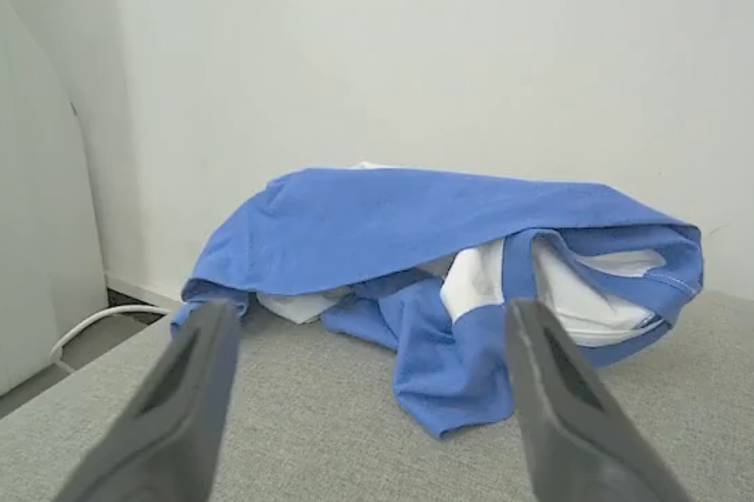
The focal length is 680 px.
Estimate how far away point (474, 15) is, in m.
0.683
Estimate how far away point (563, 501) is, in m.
0.079
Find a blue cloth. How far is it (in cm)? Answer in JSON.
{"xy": [341, 228], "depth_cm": 40.1}
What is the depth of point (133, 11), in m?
0.895
